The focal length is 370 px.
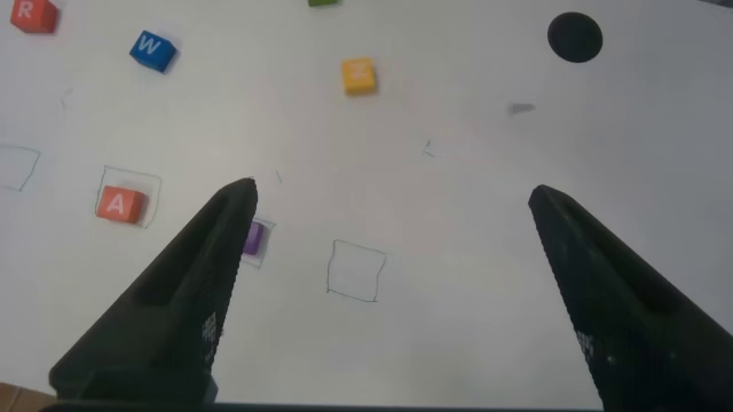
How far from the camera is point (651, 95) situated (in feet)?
1.26

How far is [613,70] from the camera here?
1.268 ft

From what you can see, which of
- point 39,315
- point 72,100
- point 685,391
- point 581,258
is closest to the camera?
point 685,391

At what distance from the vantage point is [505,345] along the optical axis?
1.114ft

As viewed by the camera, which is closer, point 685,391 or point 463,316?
point 685,391

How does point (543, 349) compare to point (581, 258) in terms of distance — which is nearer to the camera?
point (581, 258)

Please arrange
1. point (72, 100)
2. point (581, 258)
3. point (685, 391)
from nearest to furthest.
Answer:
point (685, 391) < point (581, 258) < point (72, 100)

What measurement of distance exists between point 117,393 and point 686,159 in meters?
0.49

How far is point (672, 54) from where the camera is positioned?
39.2cm

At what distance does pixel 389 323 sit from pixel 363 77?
0.768 ft

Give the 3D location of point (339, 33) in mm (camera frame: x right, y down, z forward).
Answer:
(-25, -183, 384)

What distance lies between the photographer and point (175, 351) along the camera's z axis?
75 millimetres

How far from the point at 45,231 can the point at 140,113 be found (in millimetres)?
140

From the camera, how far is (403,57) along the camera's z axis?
38.2cm

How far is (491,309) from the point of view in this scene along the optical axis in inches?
13.56

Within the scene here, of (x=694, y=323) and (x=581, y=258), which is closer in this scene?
(x=694, y=323)

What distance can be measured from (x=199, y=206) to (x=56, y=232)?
0.440 ft

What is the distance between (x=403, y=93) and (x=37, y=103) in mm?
363

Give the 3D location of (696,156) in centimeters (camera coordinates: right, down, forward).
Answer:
(33.9, -5.5, 37.4)

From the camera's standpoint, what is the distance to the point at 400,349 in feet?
1.10

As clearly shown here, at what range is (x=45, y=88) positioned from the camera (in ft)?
1.20

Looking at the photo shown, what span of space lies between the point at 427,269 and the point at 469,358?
0.09 m

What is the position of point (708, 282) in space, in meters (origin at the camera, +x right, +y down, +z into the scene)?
(0.332, 0.069, 0.354)
